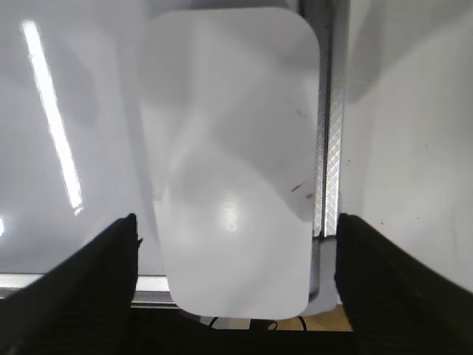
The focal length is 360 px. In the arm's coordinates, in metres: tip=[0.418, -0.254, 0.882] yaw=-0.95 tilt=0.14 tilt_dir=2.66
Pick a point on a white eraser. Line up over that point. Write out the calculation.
White eraser: at (232, 163)
Going straight down, the gripper lands at: (239, 211)
Gap right in the picture ≈ -0.002 m
Gap up in the picture ≈ 0.019 m
Picture right, in the arm's axes = (cos(yaw), sin(yaw)) = (cos(-0.95), sin(-0.95)) = (0.582, -0.813)
Picture up, in the arm's axes = (-sin(yaw), cos(yaw)) = (0.813, 0.582)
Move = gap right × picture right + gap up × picture up = -0.002 × (0.582, -0.813) + 0.019 × (0.813, 0.582) = (0.014, 0.013) m
Goal = tip + move = (0.418, -0.254) + (0.014, 0.013) = (0.432, -0.241) m
Length of the move = √(0.014² + 0.013²) = 0.019 m
Lined up already (within 0.02 m)? 0.019 < 0.02, so yes
